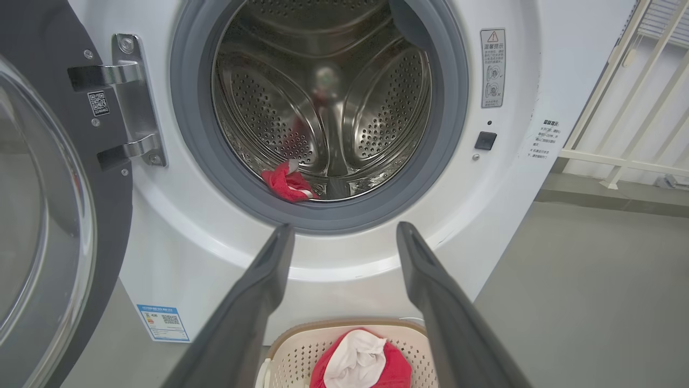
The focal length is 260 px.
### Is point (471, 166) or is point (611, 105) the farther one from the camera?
point (611, 105)

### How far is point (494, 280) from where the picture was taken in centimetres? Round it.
about 73 centimetres

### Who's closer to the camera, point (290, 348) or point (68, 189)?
point (68, 189)

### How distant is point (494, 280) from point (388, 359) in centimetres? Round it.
about 45 centimetres

